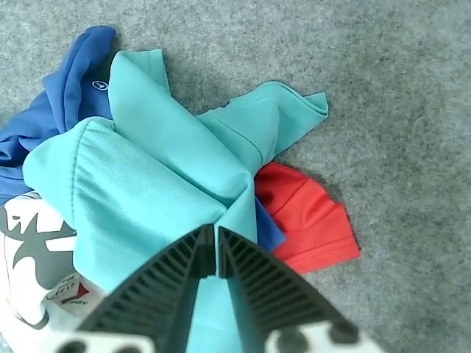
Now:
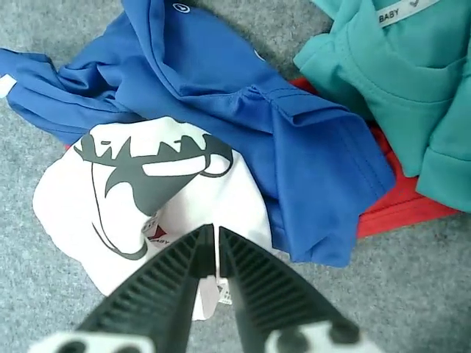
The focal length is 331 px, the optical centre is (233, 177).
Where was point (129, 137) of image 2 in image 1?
[37, 214]
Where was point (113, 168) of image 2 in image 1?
[21, 242]
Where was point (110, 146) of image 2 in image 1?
[19, 221]
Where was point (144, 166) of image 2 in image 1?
[47, 242]
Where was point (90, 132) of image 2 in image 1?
[4, 206]
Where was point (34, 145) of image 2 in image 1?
out of view
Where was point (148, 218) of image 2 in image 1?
[47, 291]
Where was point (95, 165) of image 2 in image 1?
[7, 237]
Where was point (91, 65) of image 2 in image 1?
[13, 137]
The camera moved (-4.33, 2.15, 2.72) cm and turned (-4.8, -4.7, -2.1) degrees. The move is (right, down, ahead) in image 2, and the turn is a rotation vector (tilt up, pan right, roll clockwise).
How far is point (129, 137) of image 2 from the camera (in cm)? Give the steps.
Match in image 1: (37, 214)
Lens distortion: small
Without the rotation = (37, 214) rotated by (4.8, 4.7, 2.1) degrees = (72, 179)
Disparity in x = 72 − 129 = -57 px
Pixels from centre = 72 − 233 = -161 px
Depth = (focal length × move right − pixels from centre × move ahead) / disparity = (331 × (-4.33) − (-161) × 2.72) / (-57) = (-1433.23 − (-437.92)) / (-57) = -995.31 / (-57) = 17.5 cm
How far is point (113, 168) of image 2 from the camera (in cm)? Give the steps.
Match in image 1: (21, 242)
Lens distortion: small
Without the rotation = (21, 242) rotated by (4.8, 4.7, 2.1) degrees = (58, 204)
Disparity in x = 58 − 113 = -55 px
Pixels from centre = 58 − 233 = -175 px
Depth = (focal length × move right − pixels from centre × move ahead) / disparity = (331 × (-4.33) − (-175) × 2.72) / (-55) = (-1433.23 − (-476)) / (-55) = -957.23 / (-55) = 17.4 cm
